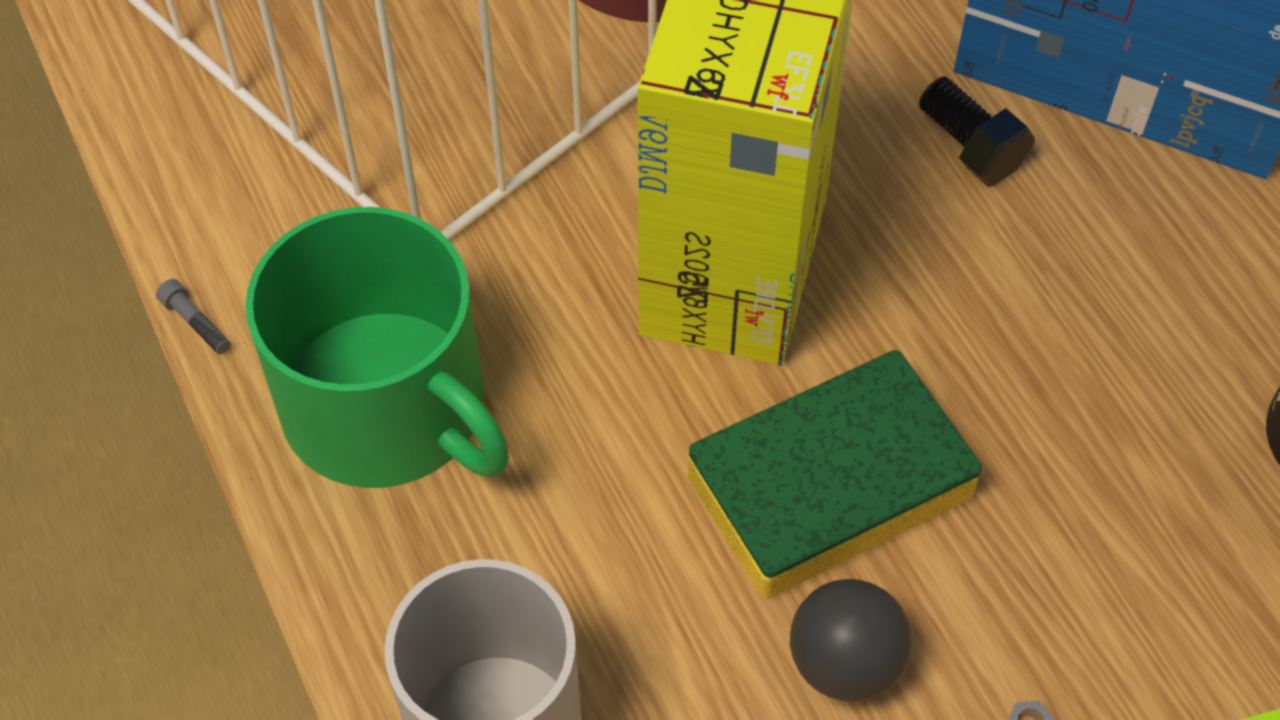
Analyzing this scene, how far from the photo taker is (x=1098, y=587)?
75.0 centimetres

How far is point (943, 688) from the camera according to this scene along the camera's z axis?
2.386 feet

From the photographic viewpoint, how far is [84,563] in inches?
61.54

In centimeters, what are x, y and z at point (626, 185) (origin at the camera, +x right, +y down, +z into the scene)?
(-0.6, -8.2, 86.1)

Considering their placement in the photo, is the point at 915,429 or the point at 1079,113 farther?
the point at 1079,113

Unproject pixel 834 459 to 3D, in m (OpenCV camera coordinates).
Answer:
(0.080, 0.041, 0.753)

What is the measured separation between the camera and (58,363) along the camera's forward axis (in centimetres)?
167.1

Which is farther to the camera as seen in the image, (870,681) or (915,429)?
(915,429)

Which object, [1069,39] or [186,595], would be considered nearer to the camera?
[1069,39]

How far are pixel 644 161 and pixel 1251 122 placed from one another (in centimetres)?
30.6

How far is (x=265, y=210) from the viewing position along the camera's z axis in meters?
0.854

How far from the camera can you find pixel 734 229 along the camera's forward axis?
73.3 cm

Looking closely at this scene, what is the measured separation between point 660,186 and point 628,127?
6.49 inches

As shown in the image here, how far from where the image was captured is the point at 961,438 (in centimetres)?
75.8

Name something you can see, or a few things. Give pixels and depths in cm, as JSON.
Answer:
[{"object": "mug", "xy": [366, 329], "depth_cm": 81.4}, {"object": "ball", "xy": [850, 640], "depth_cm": 69.0}]

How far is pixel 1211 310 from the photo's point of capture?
2.700 ft

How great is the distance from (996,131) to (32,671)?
3.313 ft
